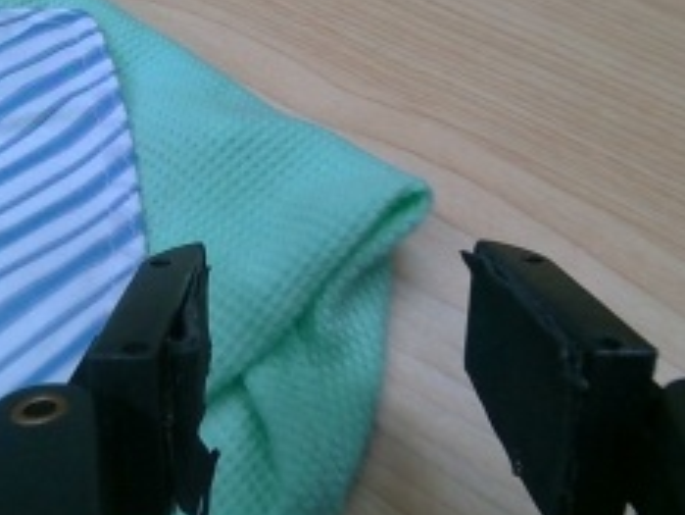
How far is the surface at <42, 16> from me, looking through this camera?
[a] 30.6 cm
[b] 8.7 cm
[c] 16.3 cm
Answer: c
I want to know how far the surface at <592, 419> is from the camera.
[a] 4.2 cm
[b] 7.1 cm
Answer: b
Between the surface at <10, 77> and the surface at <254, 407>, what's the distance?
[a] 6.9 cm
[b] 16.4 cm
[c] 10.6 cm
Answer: c
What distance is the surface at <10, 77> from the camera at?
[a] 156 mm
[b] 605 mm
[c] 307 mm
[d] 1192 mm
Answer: a
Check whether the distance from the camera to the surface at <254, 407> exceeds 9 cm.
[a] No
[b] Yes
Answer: b
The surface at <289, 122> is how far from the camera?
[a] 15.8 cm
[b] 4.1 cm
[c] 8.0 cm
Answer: a
